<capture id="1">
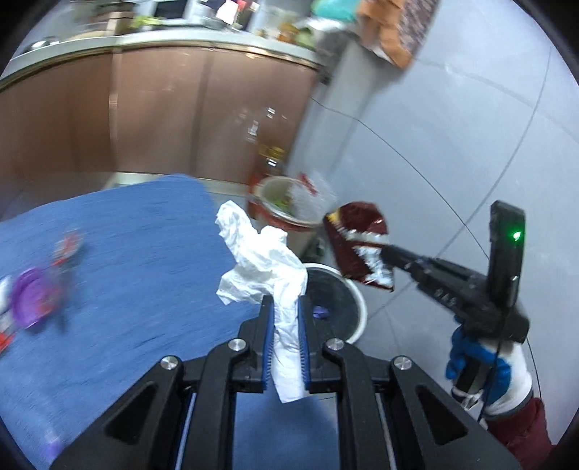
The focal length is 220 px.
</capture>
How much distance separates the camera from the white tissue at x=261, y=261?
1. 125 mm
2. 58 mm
1
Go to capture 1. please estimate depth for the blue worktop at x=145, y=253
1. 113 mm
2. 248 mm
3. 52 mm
2
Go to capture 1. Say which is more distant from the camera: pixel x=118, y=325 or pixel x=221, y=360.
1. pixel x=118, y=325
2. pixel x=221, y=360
1
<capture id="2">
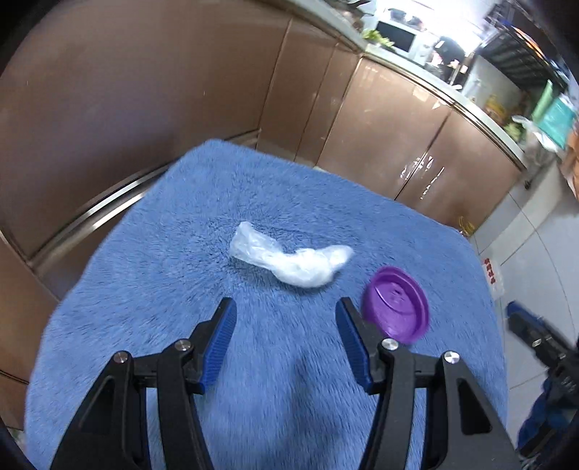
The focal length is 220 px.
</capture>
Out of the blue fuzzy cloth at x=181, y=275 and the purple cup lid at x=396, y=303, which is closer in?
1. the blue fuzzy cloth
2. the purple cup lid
1
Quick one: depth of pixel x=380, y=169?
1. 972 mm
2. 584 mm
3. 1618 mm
1
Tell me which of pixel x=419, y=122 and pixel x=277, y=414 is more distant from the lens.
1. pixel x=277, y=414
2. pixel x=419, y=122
2
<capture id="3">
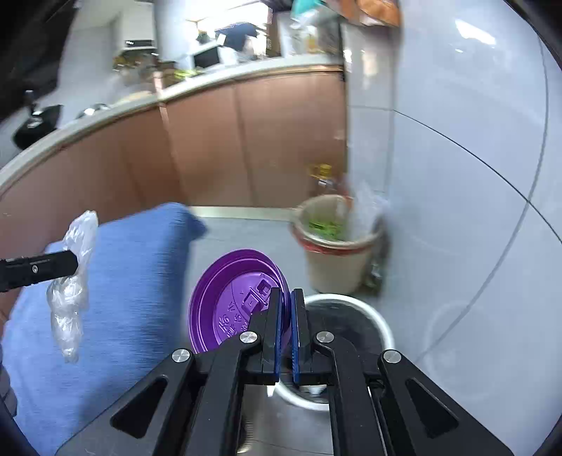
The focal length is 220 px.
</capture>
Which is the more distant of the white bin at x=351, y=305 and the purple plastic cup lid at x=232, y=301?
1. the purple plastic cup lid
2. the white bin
2
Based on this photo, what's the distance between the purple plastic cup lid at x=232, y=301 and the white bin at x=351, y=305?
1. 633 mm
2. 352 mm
2
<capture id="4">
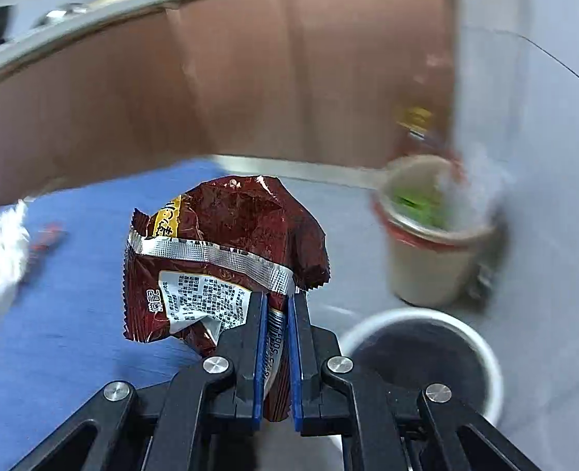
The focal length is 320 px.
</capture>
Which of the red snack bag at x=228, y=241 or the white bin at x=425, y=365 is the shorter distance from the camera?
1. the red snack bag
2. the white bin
1
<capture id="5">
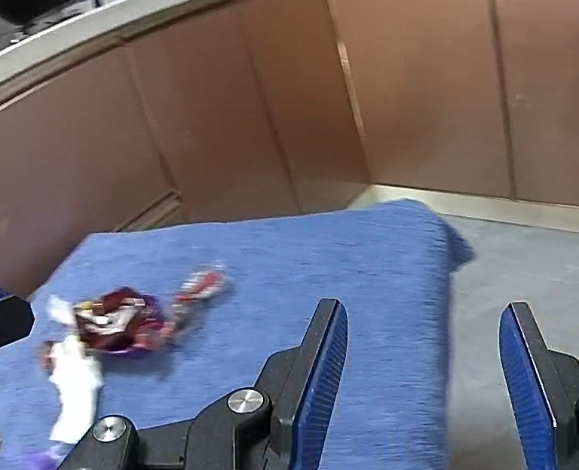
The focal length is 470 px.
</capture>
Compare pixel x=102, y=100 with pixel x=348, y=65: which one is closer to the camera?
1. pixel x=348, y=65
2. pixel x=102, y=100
2
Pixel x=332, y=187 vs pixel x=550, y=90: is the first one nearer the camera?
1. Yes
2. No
2
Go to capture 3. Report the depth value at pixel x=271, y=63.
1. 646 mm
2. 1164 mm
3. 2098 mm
1
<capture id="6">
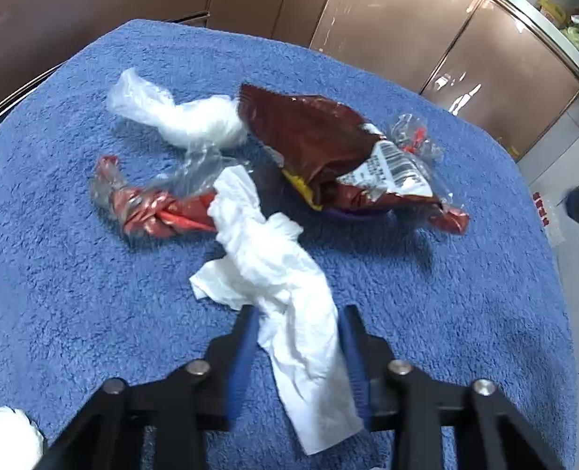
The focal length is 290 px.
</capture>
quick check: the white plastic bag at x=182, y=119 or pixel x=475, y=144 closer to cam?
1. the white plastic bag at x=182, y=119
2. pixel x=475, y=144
1
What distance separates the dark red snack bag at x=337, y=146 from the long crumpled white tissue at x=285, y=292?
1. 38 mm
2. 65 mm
2
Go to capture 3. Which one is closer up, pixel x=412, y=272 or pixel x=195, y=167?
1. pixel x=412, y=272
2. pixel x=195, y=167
1
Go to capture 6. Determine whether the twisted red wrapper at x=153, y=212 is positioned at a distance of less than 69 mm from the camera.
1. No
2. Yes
1
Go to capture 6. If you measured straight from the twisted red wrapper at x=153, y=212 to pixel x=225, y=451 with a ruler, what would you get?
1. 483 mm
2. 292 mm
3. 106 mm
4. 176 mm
3
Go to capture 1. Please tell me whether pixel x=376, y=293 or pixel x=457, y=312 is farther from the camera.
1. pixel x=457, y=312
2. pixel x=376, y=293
2
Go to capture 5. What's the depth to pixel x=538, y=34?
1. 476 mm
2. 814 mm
2
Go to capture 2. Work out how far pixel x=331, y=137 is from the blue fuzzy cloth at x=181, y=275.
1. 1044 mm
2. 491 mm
1
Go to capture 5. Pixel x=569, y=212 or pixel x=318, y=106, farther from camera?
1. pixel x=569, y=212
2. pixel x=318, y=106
2
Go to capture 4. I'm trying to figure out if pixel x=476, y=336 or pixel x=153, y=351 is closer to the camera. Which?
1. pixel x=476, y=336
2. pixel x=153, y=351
2
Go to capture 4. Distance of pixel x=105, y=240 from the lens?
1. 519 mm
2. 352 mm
2
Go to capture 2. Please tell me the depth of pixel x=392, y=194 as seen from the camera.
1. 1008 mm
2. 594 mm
1
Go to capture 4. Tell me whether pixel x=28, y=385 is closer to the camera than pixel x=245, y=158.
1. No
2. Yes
2
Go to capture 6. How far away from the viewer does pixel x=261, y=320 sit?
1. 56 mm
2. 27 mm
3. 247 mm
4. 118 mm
4
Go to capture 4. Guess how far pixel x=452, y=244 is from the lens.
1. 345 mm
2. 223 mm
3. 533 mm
3
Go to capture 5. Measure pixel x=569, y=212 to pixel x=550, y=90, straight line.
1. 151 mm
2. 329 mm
2
